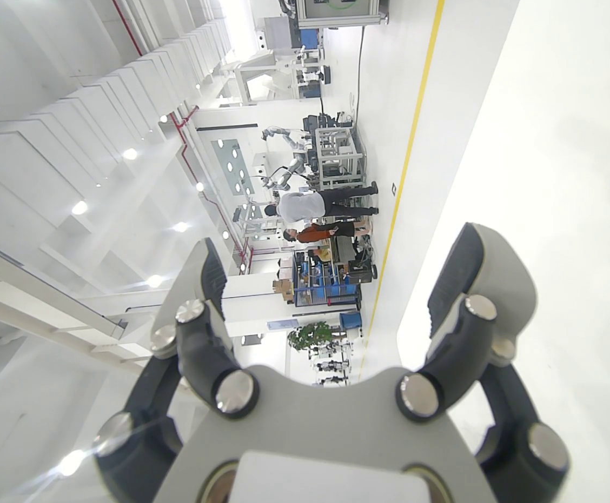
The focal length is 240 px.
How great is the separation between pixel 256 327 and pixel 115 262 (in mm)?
3149

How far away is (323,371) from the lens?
7248 millimetres

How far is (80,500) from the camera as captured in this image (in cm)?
406.6

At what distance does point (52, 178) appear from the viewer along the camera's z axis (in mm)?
2898

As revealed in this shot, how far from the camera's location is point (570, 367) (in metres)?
0.218

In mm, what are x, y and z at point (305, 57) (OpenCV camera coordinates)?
(23, -4923, 5529)

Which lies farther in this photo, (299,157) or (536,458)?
(299,157)

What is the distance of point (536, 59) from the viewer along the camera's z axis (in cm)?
19.1

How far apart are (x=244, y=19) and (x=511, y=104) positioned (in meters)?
7.469

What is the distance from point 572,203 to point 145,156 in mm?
5731

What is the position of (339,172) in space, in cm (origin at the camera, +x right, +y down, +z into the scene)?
(62.5, -143.0, 409.8)

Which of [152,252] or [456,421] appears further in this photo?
[152,252]

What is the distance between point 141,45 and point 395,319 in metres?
6.580

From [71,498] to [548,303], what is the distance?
6043 millimetres

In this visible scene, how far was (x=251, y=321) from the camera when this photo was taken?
19.611 ft

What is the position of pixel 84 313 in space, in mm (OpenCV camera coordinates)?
(-2842, 756, 3606)

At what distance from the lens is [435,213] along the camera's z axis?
1779 mm

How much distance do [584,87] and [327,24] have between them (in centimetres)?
299.2

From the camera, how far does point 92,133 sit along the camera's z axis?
327.6 cm

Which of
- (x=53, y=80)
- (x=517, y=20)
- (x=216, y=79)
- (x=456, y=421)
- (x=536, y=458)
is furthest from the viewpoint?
(x=216, y=79)

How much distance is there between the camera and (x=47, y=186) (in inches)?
112.62

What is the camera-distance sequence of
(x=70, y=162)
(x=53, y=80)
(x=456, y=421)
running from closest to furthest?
(x=456, y=421)
(x=70, y=162)
(x=53, y=80)

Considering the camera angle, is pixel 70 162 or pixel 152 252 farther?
pixel 152 252
